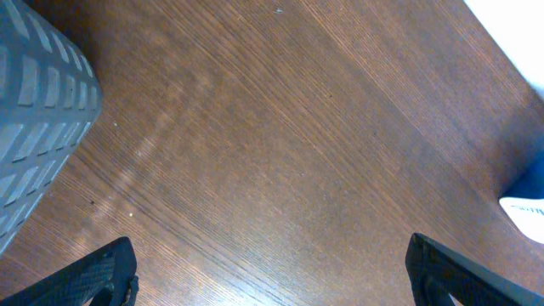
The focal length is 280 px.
Prompt: How much left-right adjustment before the fingers are lined up with the grey basket located at 49,87?
Response: 11.7 centimeters left.

Prompt: Up or down from the gripper's aim in the wrist cam: how far to the grey basket located at 49,87?
Response: 4.0 centimeters up.

Prompt: distance camera the grey basket located at 49,87
Response: About 14.3 centimeters.

